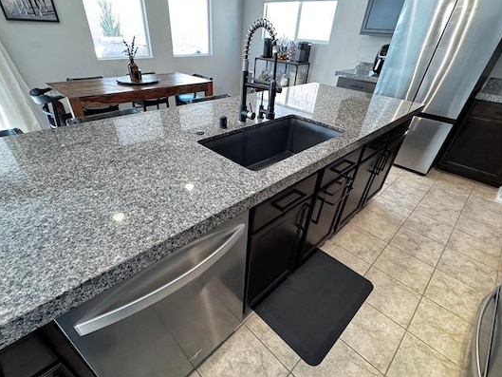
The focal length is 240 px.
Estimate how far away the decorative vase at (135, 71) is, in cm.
292.8
